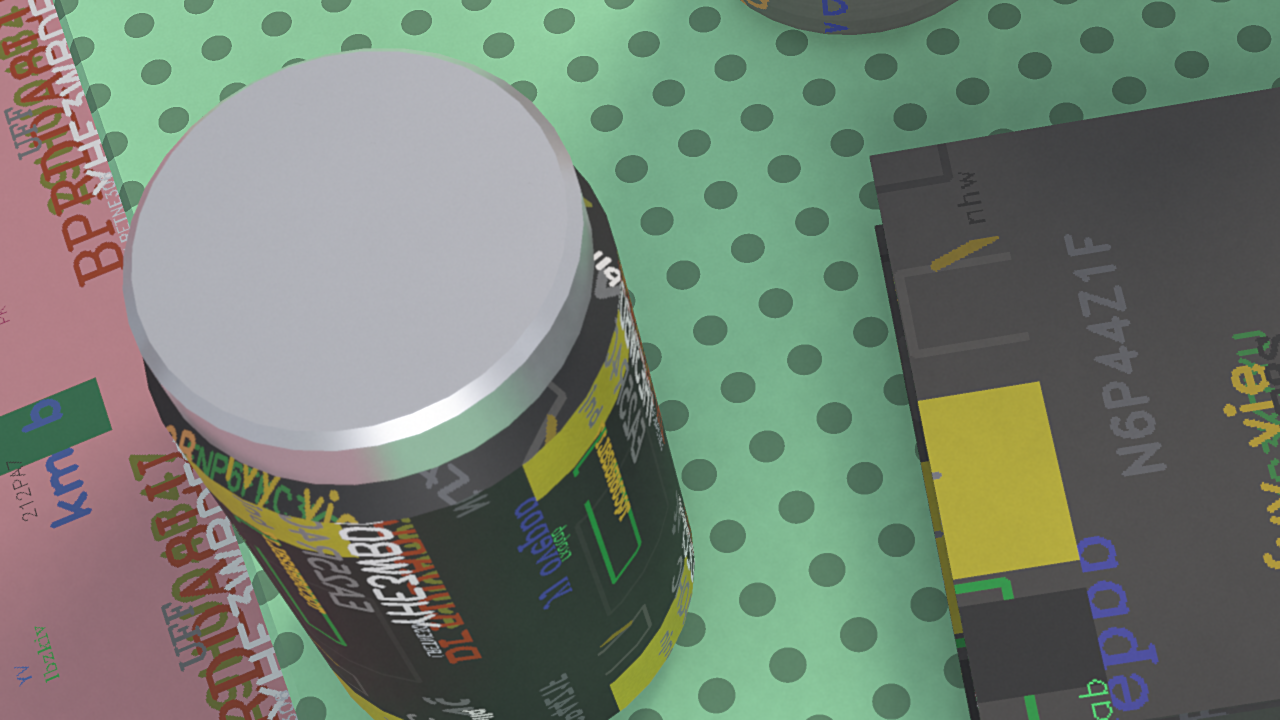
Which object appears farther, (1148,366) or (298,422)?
(1148,366)

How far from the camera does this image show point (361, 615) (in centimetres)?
36.6

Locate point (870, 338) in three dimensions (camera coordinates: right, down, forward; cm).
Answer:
(4.7, -0.4, 46.3)

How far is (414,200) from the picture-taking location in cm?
33.4

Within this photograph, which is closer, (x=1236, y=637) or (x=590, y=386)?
(x=590, y=386)

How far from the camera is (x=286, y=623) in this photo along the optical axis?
449mm

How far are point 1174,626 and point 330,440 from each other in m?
0.16

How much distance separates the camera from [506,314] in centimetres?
32.2

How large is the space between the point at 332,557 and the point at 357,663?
0.174 feet

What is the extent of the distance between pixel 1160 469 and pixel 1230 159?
6.8 cm

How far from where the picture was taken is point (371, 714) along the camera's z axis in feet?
1.40

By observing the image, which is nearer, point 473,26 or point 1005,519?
point 1005,519

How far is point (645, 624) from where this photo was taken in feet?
1.34

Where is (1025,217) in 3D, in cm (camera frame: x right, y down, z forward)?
(7.4, -2.7, 44.0)

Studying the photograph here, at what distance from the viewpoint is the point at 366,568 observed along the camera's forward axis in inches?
13.67

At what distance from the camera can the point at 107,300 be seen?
4.538ft

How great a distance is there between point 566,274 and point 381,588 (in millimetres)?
63

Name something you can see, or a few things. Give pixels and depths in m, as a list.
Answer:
- jar (417, 386): 0.319 m
